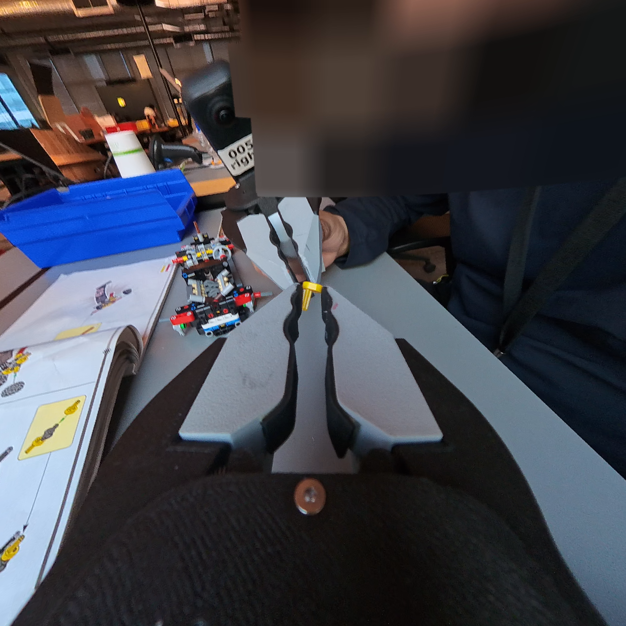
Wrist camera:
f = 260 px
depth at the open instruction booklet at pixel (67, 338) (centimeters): 24.7
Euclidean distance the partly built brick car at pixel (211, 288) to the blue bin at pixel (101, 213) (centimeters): 32.4
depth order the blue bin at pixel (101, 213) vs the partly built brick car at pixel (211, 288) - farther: blue bin
